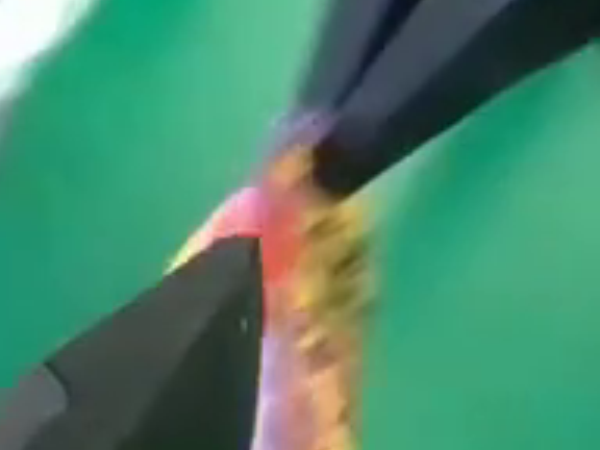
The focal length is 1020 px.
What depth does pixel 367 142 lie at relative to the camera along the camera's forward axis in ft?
0.52

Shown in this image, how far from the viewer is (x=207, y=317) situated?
0.09 metres

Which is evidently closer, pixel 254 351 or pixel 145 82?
pixel 254 351

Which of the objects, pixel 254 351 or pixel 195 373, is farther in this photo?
pixel 254 351

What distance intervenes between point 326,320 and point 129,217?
29.8 centimetres

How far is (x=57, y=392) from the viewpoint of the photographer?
7.2 centimetres

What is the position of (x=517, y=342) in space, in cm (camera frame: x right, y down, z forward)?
(10.2, 5.4, 47.6)

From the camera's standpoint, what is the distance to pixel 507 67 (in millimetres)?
167

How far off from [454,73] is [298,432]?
60 millimetres

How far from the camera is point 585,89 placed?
63.9 cm

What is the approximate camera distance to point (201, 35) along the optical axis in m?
0.53

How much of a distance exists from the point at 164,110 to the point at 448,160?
0.511 ft

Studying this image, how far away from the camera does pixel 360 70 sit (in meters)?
0.16

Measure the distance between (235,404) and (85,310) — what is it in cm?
32.1

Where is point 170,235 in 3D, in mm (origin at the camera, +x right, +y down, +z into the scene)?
(-55, 4, 442)

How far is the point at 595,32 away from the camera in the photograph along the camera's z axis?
17.9 cm

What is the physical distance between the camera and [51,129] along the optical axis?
0.46 metres

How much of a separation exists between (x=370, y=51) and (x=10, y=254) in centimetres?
27.9

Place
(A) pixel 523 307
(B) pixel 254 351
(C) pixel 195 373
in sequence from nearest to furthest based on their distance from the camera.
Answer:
(C) pixel 195 373, (B) pixel 254 351, (A) pixel 523 307

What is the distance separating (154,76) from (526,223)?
0.21 m

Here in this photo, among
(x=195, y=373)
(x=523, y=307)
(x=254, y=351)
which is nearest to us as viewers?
(x=195, y=373)

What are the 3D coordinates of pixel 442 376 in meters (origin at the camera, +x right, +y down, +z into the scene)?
(0.063, 0.065, 0.447)
